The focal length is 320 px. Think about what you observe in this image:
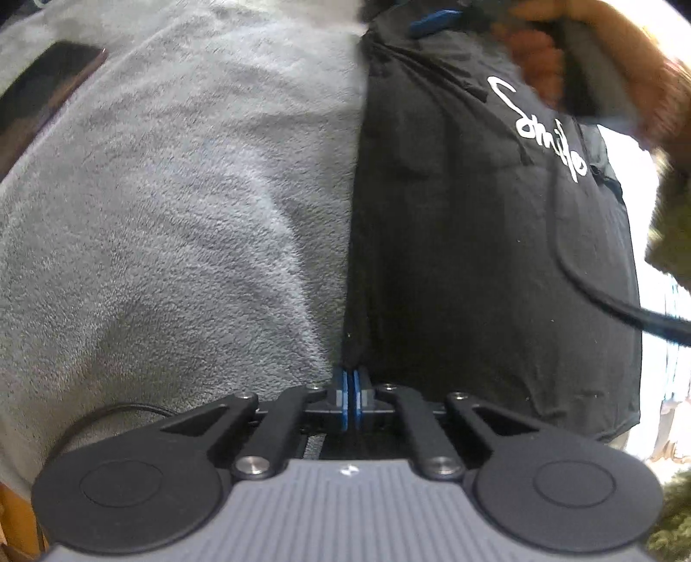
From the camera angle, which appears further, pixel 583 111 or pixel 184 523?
pixel 583 111

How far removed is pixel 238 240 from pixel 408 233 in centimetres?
9.9

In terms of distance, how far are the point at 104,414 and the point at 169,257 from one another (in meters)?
0.087

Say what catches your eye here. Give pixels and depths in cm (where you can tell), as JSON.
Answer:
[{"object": "thin black cable", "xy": [133, 407]}, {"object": "grey fleece blanket", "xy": [173, 216], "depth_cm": 14.2}, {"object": "dark phone", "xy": [43, 95]}, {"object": "black T-shirt", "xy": [474, 237]}]

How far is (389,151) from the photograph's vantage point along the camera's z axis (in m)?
0.198

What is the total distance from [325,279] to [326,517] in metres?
0.134

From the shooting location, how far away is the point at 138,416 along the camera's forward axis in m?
0.126

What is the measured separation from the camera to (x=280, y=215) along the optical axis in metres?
0.166

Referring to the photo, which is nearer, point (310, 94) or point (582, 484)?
point (582, 484)

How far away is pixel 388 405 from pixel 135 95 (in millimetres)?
222

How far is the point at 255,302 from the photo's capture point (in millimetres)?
155

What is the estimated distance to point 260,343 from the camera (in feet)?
0.504

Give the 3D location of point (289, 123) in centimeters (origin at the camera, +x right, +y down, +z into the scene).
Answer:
(-3.8, -11.1, 17.6)

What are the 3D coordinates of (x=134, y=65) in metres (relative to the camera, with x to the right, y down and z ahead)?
(-0.149, -0.164, 0.138)

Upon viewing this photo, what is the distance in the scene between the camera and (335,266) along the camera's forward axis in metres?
0.175

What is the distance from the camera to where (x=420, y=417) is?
83mm

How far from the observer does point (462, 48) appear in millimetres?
252

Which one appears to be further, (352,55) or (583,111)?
(352,55)
